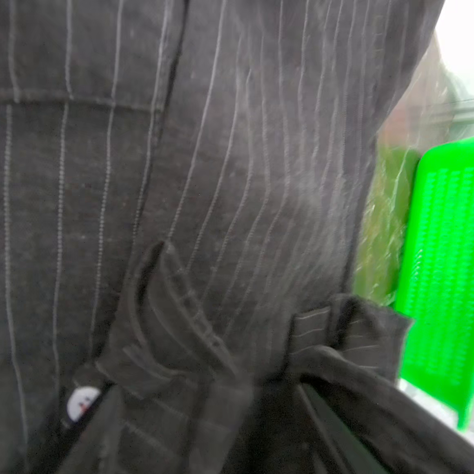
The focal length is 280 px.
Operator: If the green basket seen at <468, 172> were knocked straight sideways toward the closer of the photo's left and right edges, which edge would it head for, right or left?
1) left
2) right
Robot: 2)
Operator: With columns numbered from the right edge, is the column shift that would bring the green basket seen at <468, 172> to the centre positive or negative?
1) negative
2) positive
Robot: 2)
